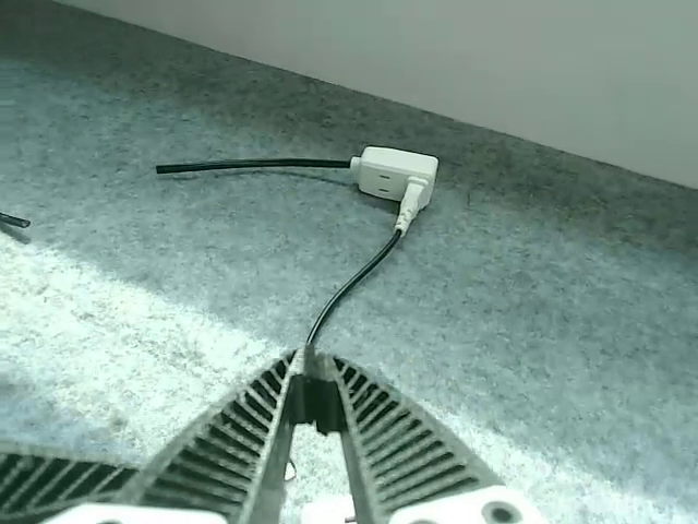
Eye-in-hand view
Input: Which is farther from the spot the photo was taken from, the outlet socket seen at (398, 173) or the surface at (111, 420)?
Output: The outlet socket seen at (398, 173).
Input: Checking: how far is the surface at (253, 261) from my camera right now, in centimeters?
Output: 23.1 cm.
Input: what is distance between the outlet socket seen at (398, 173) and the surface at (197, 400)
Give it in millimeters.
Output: 150 mm.
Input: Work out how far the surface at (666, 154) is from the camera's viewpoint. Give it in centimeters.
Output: 34.4 cm.
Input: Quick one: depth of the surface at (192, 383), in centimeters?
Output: 19.1 cm.
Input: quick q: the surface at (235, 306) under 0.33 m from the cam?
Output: Yes.
